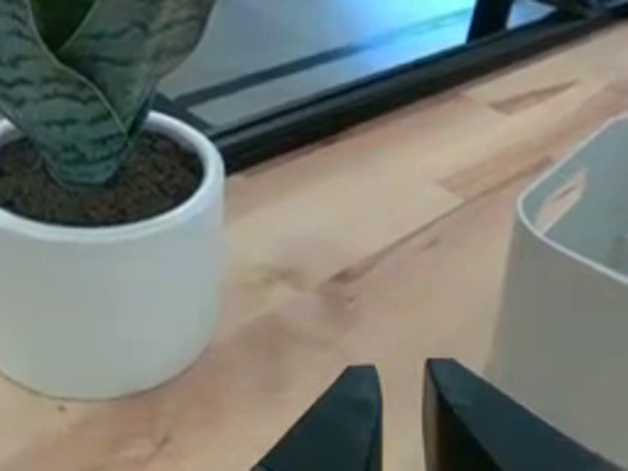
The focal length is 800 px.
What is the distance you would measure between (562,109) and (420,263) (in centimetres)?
23.9

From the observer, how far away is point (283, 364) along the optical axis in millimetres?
323

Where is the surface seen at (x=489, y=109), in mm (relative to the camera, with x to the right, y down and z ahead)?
(122, -87, 551)

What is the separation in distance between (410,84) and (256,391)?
0.294m

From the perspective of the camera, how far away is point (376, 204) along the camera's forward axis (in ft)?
1.414

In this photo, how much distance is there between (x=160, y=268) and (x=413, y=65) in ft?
1.095

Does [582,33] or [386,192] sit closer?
[386,192]

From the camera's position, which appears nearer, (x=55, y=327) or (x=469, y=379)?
(x=469, y=379)

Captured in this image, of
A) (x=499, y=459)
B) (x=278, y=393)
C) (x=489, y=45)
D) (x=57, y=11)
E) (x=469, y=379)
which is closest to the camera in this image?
(x=499, y=459)

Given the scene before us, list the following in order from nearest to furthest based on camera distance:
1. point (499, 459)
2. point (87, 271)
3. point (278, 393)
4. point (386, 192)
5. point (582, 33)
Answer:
1. point (499, 459)
2. point (87, 271)
3. point (278, 393)
4. point (386, 192)
5. point (582, 33)

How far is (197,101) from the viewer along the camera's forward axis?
7.531 feet

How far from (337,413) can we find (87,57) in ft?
0.594

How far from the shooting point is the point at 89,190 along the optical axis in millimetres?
282

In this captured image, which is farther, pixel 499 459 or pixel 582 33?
pixel 582 33

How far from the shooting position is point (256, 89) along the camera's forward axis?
95.24 inches

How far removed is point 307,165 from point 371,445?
383 mm

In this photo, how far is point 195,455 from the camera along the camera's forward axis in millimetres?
280

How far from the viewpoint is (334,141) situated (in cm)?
48.3

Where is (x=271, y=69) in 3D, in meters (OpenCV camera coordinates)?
(-0.134, -0.522, 2.534)

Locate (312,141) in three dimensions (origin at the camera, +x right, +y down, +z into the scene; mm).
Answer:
(0, -56, 478)

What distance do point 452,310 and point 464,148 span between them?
163 mm

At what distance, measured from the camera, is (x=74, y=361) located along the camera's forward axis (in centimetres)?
28.3

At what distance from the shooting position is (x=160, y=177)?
0.298m
